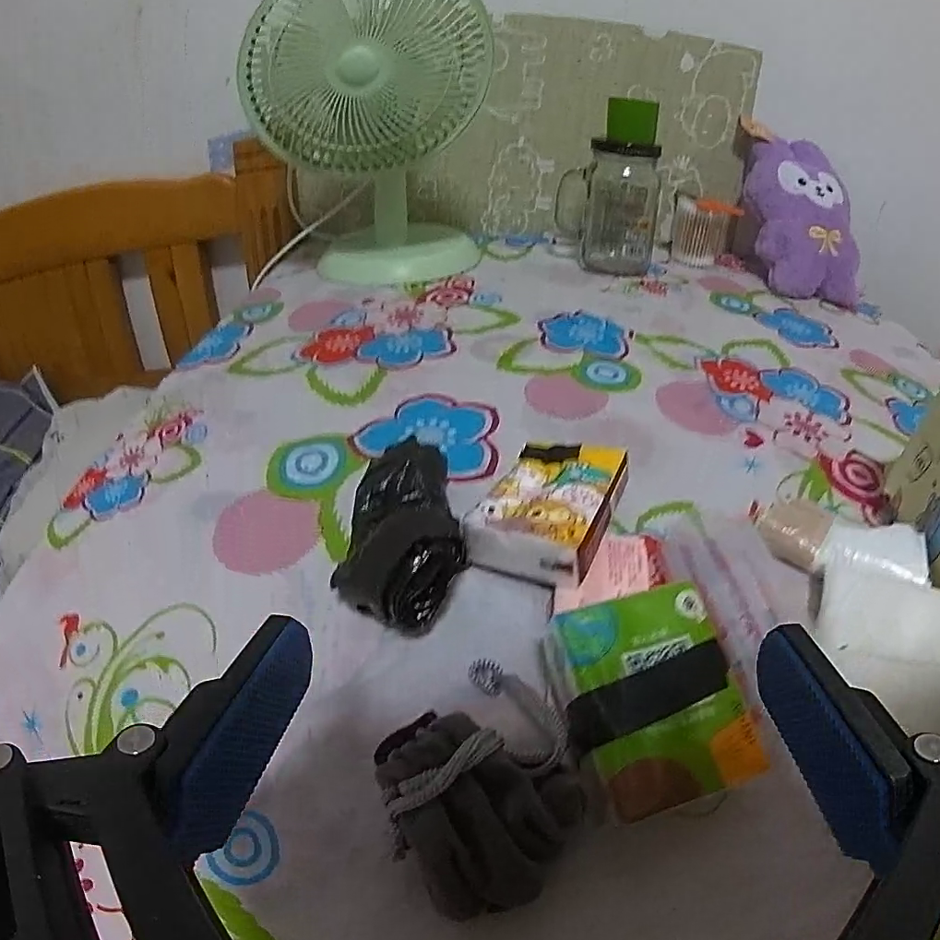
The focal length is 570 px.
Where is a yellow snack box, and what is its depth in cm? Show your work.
Position in the image: (560, 510)
Edges: (493, 487), (607, 527)
Size in the image = sqrt((607 - 493)^2 + (527 - 487)^2) = 121 px
Actual size: about 5.3 cm
Distance from the camera = focal length * actual size / size in the image = 570 * 5.3 / 121 = 25.0 cm
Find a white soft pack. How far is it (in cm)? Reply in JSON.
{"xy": [892, 630], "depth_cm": 19.0}
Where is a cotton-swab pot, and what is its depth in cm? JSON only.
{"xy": [698, 233], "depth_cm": 59.5}
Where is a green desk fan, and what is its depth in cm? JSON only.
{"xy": [366, 104], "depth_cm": 37.3}
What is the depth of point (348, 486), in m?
0.280
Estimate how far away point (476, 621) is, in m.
0.221
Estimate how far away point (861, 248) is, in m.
0.678
